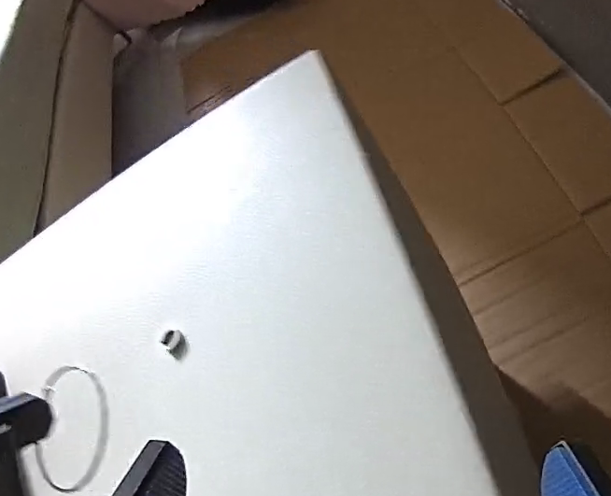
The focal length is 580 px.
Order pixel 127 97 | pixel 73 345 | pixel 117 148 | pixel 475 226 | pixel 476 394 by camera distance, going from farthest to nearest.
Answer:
pixel 127 97 → pixel 117 148 → pixel 475 226 → pixel 73 345 → pixel 476 394

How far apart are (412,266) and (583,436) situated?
1.467ft

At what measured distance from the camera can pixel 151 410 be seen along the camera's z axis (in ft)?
0.93

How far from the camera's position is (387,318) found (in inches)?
9.51

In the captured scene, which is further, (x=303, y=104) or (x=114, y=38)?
(x=114, y=38)

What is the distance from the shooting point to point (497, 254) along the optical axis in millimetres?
726

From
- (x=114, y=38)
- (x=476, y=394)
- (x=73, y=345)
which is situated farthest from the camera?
(x=114, y=38)

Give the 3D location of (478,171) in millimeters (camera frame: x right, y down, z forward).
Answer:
(249, -114, 807)

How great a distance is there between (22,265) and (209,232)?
199mm

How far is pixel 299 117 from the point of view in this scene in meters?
0.34

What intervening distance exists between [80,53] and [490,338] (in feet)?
3.55

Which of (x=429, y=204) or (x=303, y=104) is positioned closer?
(x=303, y=104)

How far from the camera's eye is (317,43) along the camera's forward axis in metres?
1.16

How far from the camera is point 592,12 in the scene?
644mm

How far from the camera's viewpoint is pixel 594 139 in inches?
29.15

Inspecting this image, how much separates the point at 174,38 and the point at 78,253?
1278mm

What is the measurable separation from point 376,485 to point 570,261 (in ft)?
1.85

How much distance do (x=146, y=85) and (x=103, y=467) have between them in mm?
1312

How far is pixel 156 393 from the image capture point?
289 mm

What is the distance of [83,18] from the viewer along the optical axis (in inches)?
51.87

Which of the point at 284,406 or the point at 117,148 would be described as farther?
the point at 117,148

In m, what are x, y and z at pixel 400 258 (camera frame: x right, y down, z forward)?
(0.042, 0.004, 0.253)

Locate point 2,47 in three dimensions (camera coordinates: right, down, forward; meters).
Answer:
(-0.561, -0.377, 0.913)
